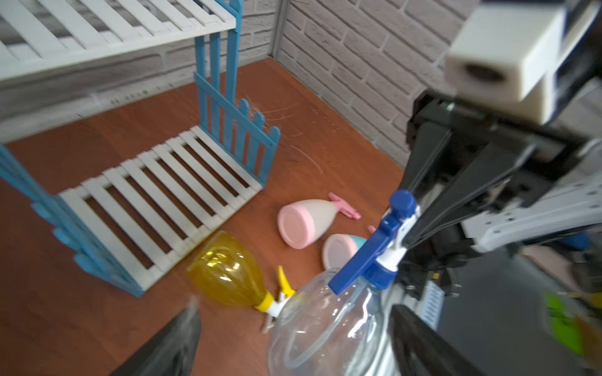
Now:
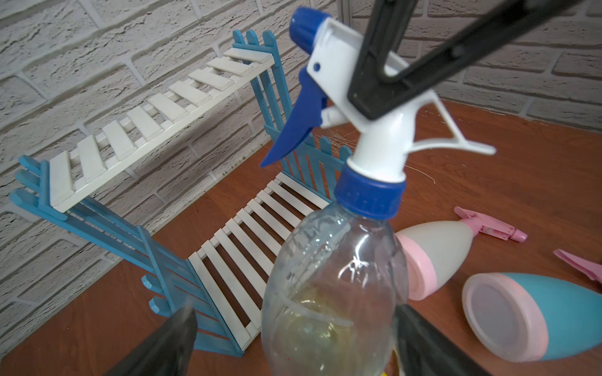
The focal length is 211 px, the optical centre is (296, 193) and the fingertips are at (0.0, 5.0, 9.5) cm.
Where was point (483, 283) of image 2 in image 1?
[337, 239]
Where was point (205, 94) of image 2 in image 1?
[162, 25]
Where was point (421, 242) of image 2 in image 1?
[310, 211]
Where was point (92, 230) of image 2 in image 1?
out of view
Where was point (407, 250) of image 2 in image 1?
[302, 215]
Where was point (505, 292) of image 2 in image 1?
[346, 243]
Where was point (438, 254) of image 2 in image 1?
[317, 221]
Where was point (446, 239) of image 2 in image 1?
[323, 212]
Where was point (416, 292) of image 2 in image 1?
[300, 242]
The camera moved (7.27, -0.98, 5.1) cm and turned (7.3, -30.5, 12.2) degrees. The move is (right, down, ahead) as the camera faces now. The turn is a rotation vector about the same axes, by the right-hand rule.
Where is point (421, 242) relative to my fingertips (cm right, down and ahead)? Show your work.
Same point in image 1: (310, 211)
Lens distortion: small
With the camera's turn undone = (310, 211) rotated by (-7.3, 30.5, -12.2) degrees = (449, 228)
Disparity in x = 449 - 421 = 28 px
Pixels from centre = 449 - 296 = 153 px
Depth = (focal length * move right - pixels from centre * move ahead) / disparity = (211 * 7.27 - 153 * 5.1) / 28 = (1533.97 - 780.3) / 28 = 753.67 / 28 = 26.9 cm
Right of the camera ≈ 16.0 cm
Down from the camera ≈ 5.8 cm
From the fingertips = (right, down, depth) - fingertips = (16.0, 5.8, 26.9) - (0.0, 5.0, 9.5) = (16.0, 0.8, 17.4) cm
If I closed now, would that point be between the fingertips? no
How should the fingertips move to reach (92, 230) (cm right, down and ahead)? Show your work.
Same point in image 1: out of view, so can't triangulate
Depth by eye ≈ 22.2 cm
Right of the camera ≈ -21.5 cm
Down from the camera ≈ 3.6 cm
From the fingertips = (right, down, depth) - fingertips = (-21.5, 3.6, 22.2) - (0.0, 5.0, 9.5) = (-21.5, -1.4, 12.7) cm
If I closed now, would that point be between the fingertips? no
